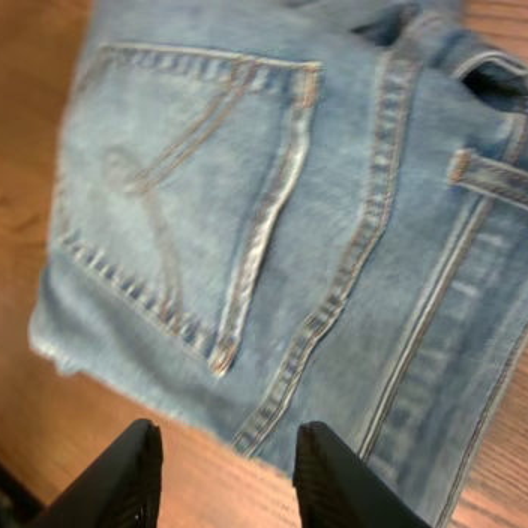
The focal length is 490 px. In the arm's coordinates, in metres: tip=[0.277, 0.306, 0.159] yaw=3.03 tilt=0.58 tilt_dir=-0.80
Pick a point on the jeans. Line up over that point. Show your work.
Jeans: pixel (329, 215)
Going straight down, the gripper lands at: (358, 334)
Gap right in the image ≈ -0.012 m
Gap up in the image ≈ 0.049 m
Image right, in the arm's axes = (cos(yaw), sin(yaw)) = (cos(3.03), sin(3.03)) = (-0.994, 0.111)
Image up, in the arm's axes = (-sin(yaw), cos(yaw)) = (-0.111, -0.994)
Move = gap right × image right + gap up × image up = -0.012 × (-0.994, 0.111) + 0.049 × (-0.111, -0.994) = (0.006, -0.050) m
Target = tip + move = (0.277, 0.306) + (0.006, -0.050) = (0.283, 0.256) m
Length of the move = √(0.006² + (-0.050)²) = 0.050 m
Lined up before moving (within 0.02 m)? 0.050 ≥ 0.02, so no
